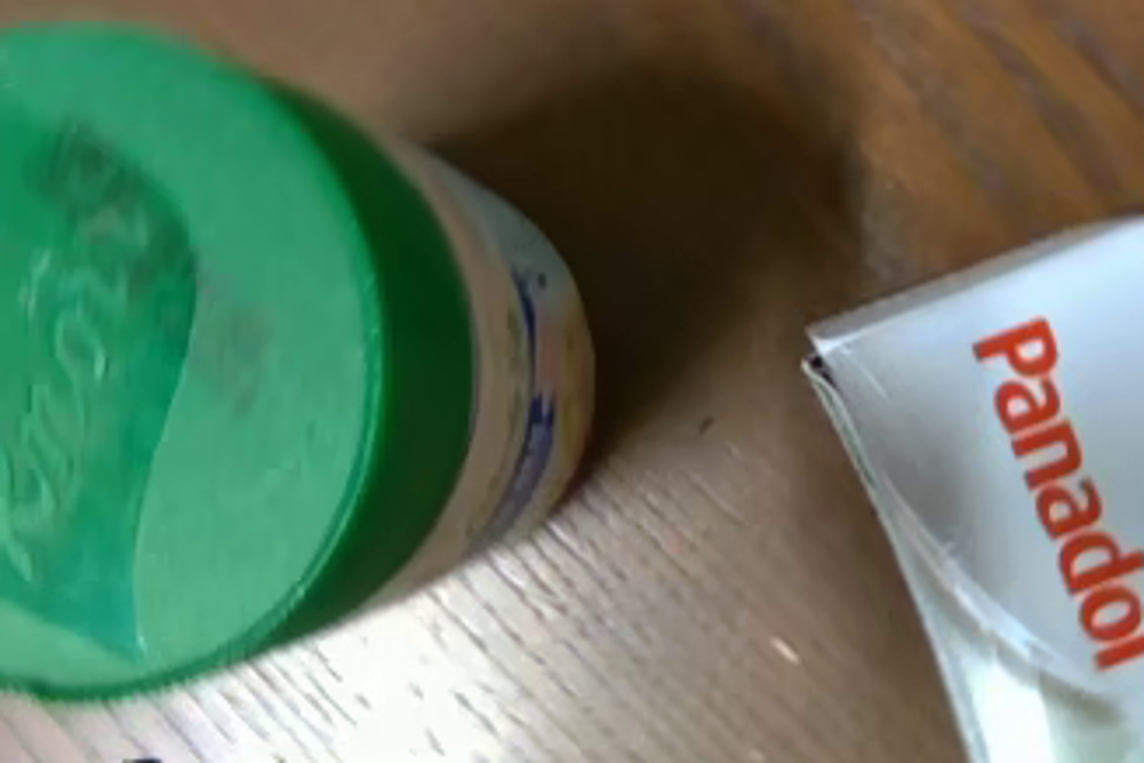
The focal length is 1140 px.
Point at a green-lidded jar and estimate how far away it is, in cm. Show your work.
Position in the image: (176, 351)
Edge pixels: (57, 26), (263, 646)
Apparent size = √((263 − 57)² + (646 − 26)²) = 653 px
Real size ≈ 6.2 cm
Depth = focal length × real size ÷ apparent size = 1140 × 6.2 ÷ 653 = 10.8 cm
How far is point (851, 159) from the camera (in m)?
0.182
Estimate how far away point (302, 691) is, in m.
0.195
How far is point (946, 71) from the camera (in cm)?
17.9
